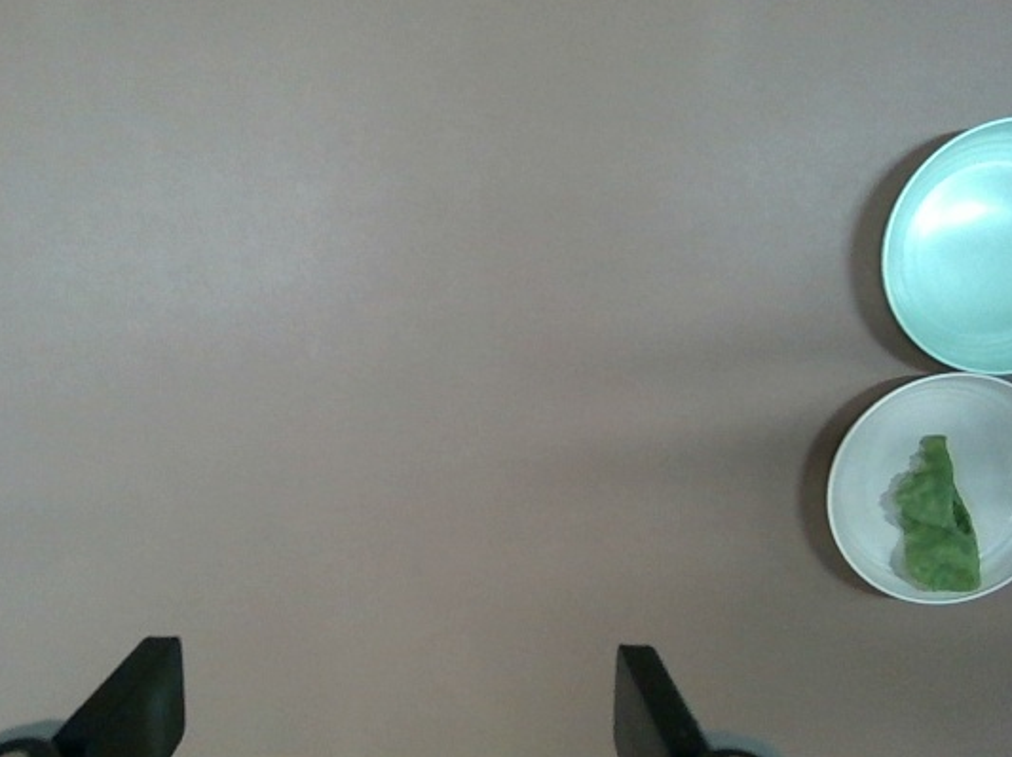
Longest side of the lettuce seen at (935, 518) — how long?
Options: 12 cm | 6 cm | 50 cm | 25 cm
12 cm
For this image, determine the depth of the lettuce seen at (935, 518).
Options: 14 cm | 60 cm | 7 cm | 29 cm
60 cm
